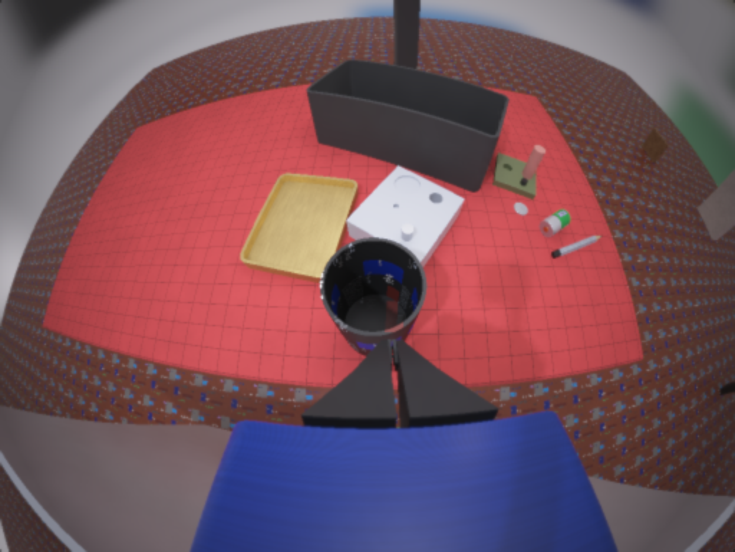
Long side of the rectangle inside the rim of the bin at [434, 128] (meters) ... 0.276
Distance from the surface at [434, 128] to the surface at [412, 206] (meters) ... 0.108
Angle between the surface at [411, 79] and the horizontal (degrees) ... 90
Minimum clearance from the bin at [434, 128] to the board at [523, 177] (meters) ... 0.009
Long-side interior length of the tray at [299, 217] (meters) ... 0.145
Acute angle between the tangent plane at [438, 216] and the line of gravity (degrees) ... 90
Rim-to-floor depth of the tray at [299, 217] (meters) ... 0.014
